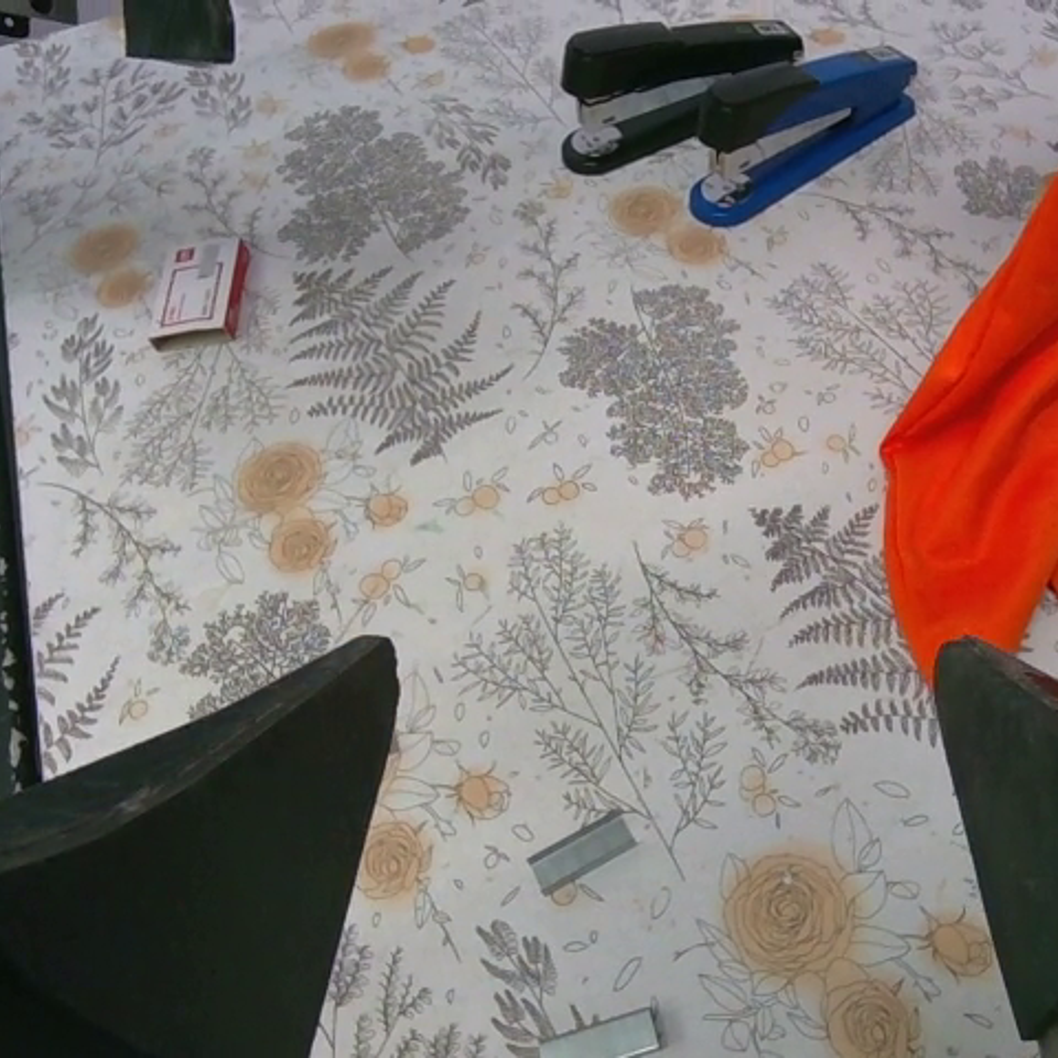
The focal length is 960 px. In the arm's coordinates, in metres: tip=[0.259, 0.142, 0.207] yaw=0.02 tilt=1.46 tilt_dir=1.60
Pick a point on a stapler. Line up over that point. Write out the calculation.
Stapler: at (787, 115)
Going straight down, the gripper lands at: (705, 931)
Error right in the picture ≈ 0.051 m
Error up in the picture ≈ 0.378 m
Picture right, in the arm's axes = (cos(yaw), sin(yaw)) = (cos(0.02), sin(0.02)) = (1.000, 0.020)
Picture up, in the arm's axes = (-sin(yaw), cos(yaw)) = (-0.020, 1.000)
Move = error right × picture right + error up × picture up = 0.051 × (1.000, 0.020) + 0.378 × (-0.020, 1.000) = (0.043, 0.379) m
Target = tip + move = (0.259, 0.142) + (0.043, 0.379) = (0.302, 0.521) m
Length of the move = √(0.043² + 0.379²) = 0.381 m
Already lined up (within 0.02 m)? 0.381 ≥ 0.02, so no
